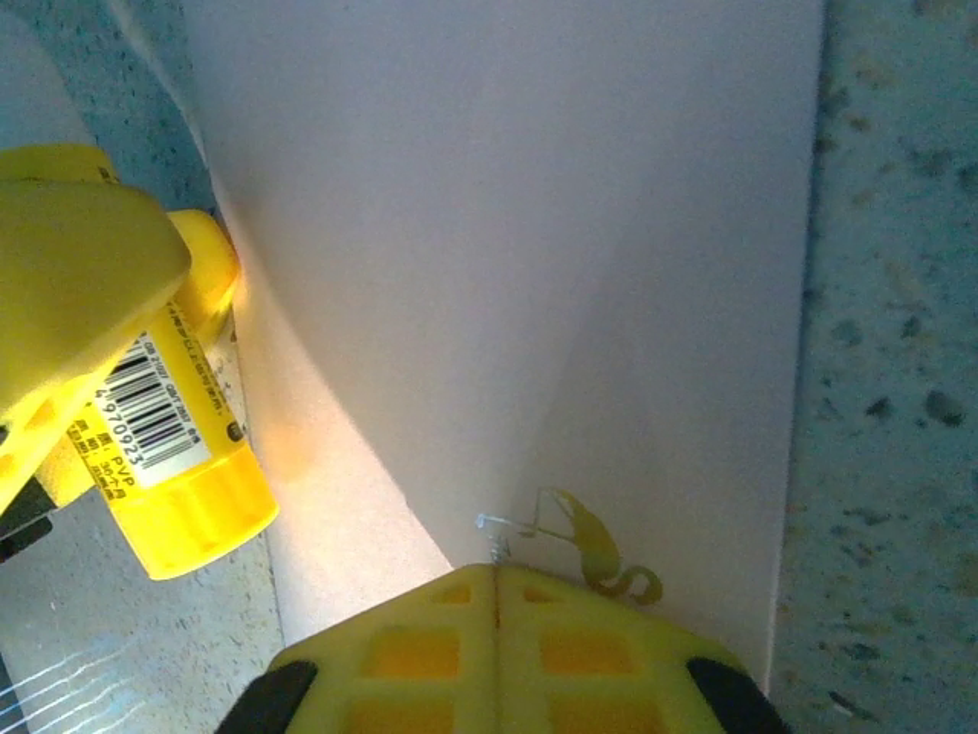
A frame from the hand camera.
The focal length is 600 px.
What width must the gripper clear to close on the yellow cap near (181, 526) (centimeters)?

Maybe 1.6 centimeters.

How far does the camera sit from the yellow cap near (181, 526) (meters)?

The camera is 0.099 meters from the yellow cap near (181, 526).

